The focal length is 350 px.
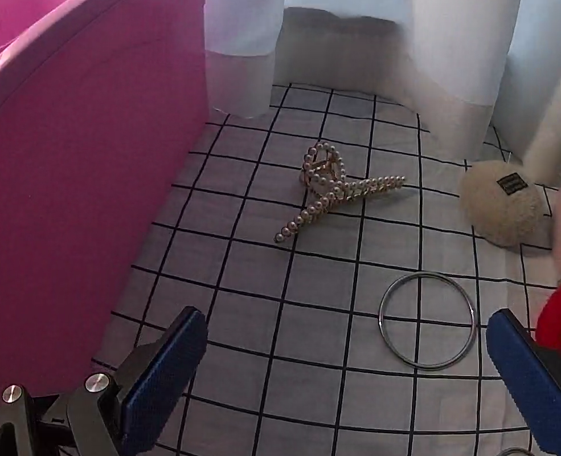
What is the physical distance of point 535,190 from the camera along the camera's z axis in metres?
0.22

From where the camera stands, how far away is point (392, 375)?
20.2 cm

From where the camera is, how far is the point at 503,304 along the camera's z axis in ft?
0.72

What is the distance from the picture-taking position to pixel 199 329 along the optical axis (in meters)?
0.11

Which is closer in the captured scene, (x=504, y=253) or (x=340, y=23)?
(x=504, y=253)

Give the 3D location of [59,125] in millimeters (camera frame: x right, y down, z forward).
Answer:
(-102, -43, 130)

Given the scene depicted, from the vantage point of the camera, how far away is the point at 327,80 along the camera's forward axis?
350 millimetres

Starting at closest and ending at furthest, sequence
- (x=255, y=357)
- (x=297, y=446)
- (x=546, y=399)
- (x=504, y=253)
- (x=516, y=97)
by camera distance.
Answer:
(x=546, y=399) → (x=297, y=446) → (x=255, y=357) → (x=504, y=253) → (x=516, y=97)

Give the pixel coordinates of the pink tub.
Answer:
(46, 150)

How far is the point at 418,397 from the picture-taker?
0.19m

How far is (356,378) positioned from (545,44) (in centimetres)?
30.9

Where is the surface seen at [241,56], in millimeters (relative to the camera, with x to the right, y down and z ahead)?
(-39, -147, 277)

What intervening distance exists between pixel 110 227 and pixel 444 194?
10.23 inches

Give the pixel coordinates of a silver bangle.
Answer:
(428, 320)

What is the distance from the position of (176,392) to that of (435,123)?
304mm

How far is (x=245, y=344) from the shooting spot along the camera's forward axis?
0.22 m

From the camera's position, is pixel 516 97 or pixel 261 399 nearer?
pixel 261 399

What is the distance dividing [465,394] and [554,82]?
0.26 m

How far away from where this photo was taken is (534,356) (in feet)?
0.22
